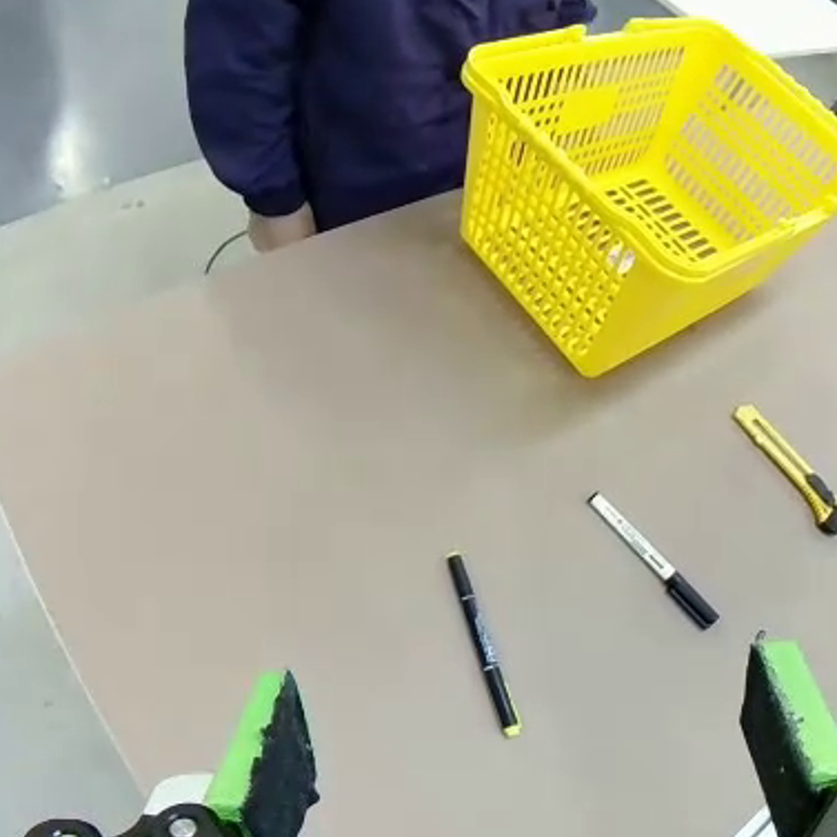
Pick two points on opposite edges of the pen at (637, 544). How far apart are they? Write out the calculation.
True span ≈ 13.7 cm
Edge pixels: (592, 495), (711, 624)
Apparent span = √((711 - 592)² + (624 - 495)²) = 176 px
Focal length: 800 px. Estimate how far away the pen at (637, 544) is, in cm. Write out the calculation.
Depth = focal length · true span / apparent span = 800 · 13.7 / 176 = 62.3 cm
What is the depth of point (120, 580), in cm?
49.5
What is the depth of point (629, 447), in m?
0.659
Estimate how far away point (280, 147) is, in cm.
82.0
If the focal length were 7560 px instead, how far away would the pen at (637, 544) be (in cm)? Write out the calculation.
Depth = focal length · true span / apparent span = 7560 · 13.7 / 176 = 588.5 cm
